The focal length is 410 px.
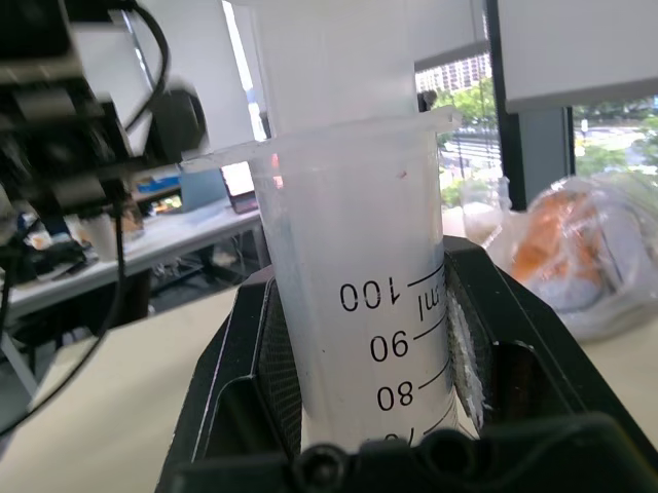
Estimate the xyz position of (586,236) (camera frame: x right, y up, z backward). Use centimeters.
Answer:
(22.6, 0.8, -34.5)

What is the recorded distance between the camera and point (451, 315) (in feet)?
0.268

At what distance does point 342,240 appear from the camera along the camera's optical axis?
7.1 centimetres

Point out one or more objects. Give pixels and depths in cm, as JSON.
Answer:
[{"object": "syringe", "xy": [360, 307], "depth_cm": 7.3}]

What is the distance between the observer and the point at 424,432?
0.272 ft

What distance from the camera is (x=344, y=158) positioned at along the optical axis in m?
0.067

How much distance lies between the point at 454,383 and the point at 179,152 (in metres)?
0.167

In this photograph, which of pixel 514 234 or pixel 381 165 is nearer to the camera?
pixel 381 165

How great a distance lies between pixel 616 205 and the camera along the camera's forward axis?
1.177 feet

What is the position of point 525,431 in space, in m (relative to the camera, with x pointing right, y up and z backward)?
(0.028, -0.026, -0.055)

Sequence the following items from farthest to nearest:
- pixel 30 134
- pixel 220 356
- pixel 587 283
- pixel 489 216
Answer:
1. pixel 489 216
2. pixel 587 283
3. pixel 30 134
4. pixel 220 356

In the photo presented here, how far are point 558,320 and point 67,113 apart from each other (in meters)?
0.177

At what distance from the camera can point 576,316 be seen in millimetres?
308

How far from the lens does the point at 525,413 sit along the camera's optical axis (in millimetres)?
63

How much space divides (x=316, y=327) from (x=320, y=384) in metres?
0.013

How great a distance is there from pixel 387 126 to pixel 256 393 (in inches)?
1.88

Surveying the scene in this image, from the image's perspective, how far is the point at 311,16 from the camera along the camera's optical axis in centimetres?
6.7

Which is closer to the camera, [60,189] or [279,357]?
[279,357]
